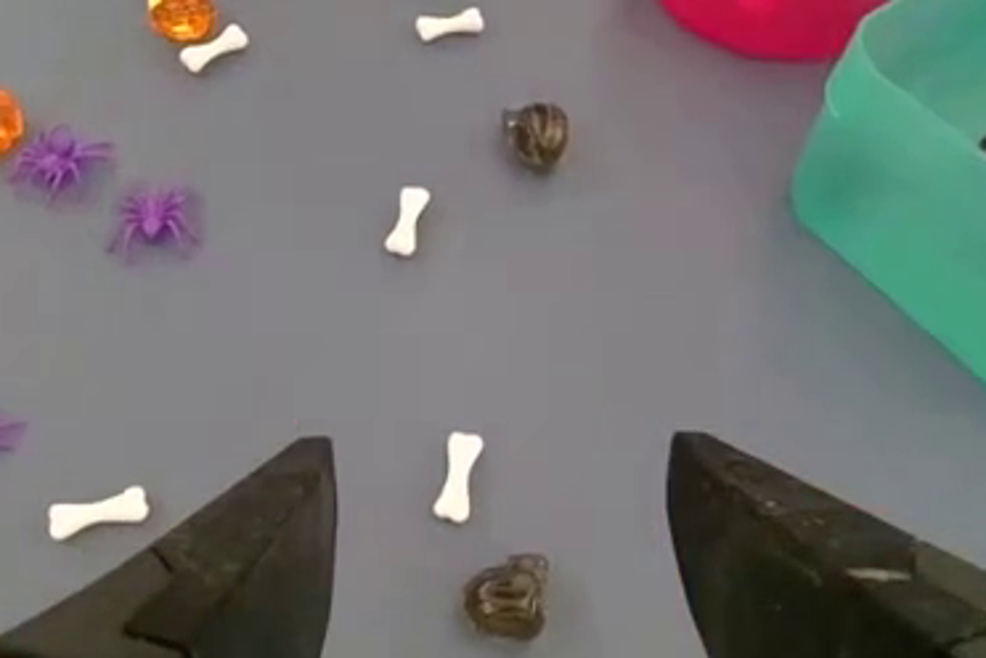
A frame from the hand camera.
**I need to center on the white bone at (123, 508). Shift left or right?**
Left

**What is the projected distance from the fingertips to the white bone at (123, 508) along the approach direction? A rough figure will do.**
Approximately 4 inches

